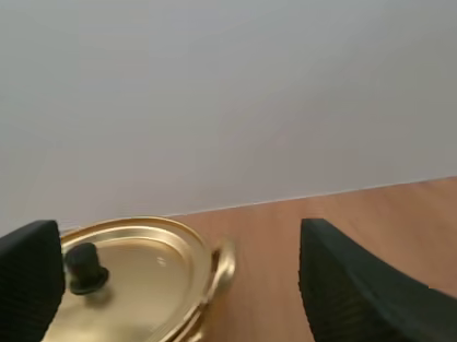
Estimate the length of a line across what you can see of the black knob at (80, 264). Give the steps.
Actual size ≈ 3.3 cm
Opposite edges: (72, 247), (94, 292)
Size in the image = √((94 - 72)² + (292 - 247)²) = 50 px
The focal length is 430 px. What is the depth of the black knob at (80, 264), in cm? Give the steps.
Depth = focal length × actual size / size in the image = 430 × 3.3 / 50 = 28.4 cm
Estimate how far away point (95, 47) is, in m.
0.434
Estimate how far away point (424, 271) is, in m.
0.356
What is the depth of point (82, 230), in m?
0.361
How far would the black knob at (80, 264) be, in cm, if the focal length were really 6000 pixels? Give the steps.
Depth = focal length × actual size / size in the image = 6000 × 3.3 / 50 = 396.0 cm
